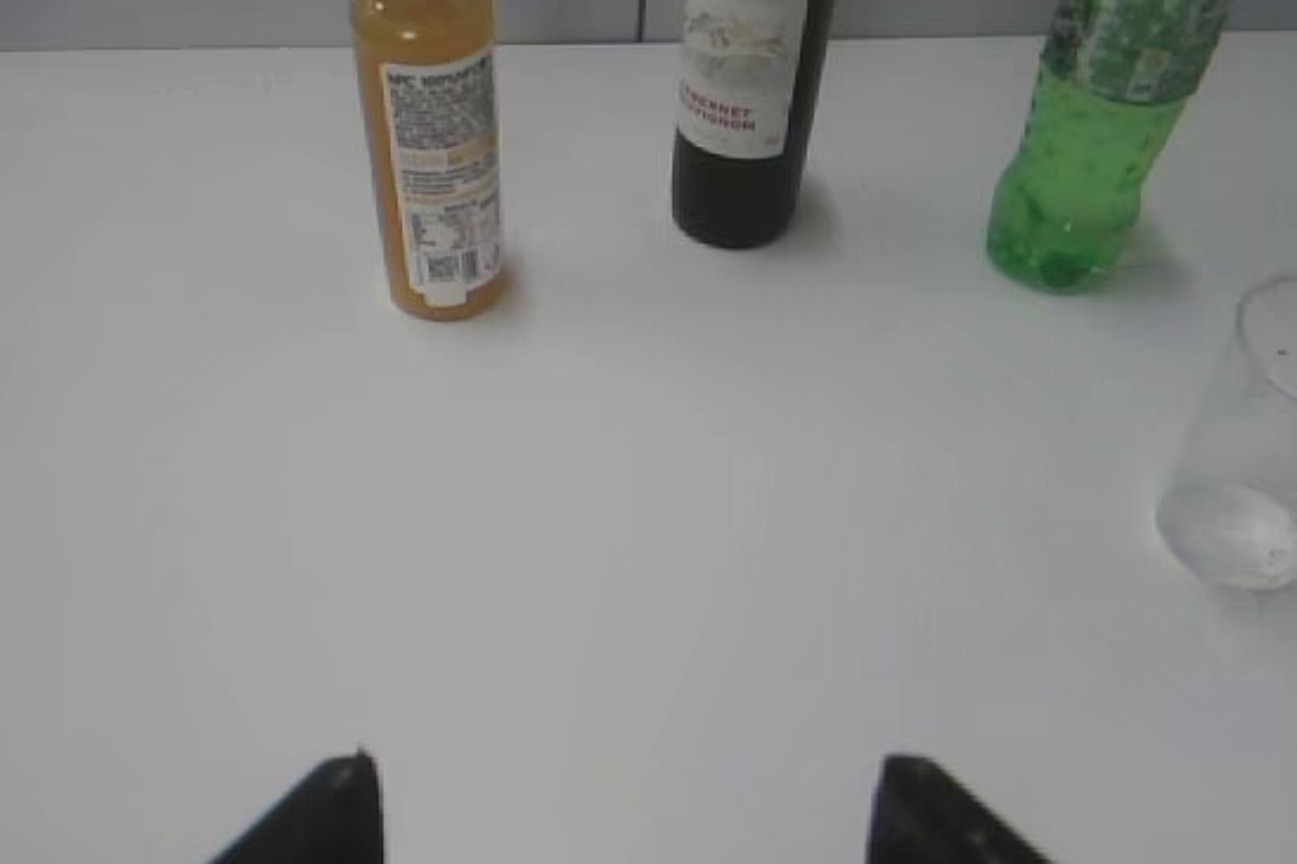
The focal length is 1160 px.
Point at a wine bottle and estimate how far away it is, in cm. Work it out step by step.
Pixel: (751, 53)
Opposite edges: (678, 117), (811, 126)
Apparent span = sqrt((811 - 678)**2 + (126 - 117)**2) = 133 px
Actual span ~ 5.7 cm
Depth = focal length * actual span / apparent span = 1160 * 5.7 / 133 = 49.7 cm
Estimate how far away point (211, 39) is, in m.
0.64
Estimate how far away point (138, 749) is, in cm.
37.4
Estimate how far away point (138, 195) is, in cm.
55.9
